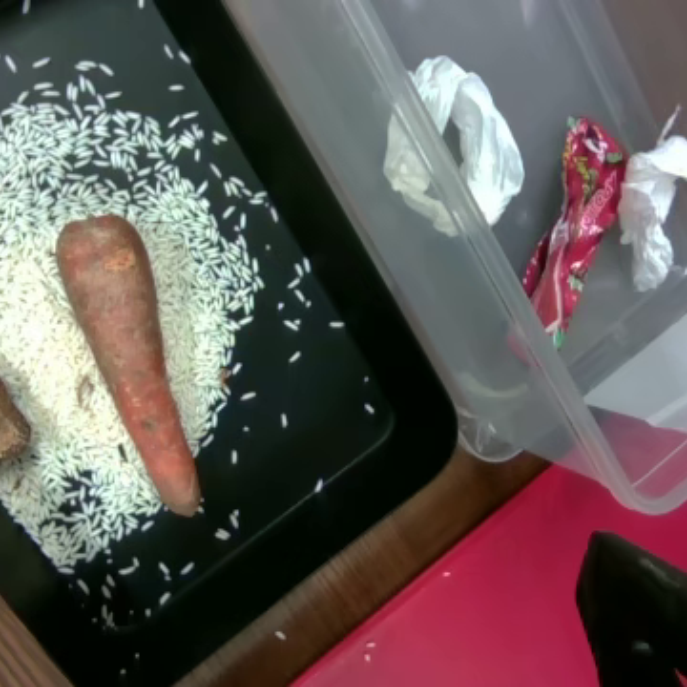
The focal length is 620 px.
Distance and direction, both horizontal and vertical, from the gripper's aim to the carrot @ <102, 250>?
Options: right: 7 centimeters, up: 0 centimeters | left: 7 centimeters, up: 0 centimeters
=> left: 7 centimeters, up: 0 centimeters
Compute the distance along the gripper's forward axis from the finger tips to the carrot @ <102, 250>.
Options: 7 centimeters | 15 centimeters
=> 15 centimeters
